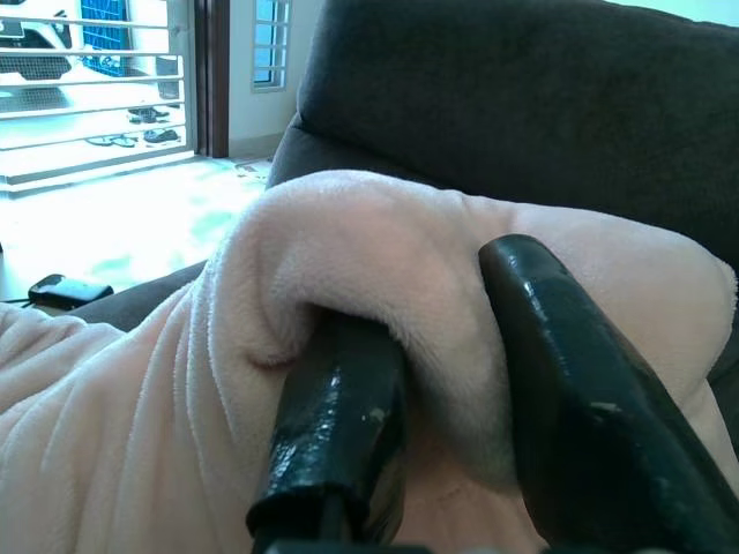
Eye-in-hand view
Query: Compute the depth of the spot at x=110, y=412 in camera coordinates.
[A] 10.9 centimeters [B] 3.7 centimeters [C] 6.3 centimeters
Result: [A]
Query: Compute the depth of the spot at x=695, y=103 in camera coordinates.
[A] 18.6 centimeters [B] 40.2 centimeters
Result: [B]
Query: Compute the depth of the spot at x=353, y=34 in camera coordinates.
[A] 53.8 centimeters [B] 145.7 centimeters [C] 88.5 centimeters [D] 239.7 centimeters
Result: [A]
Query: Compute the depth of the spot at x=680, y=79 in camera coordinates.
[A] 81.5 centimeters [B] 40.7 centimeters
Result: [B]
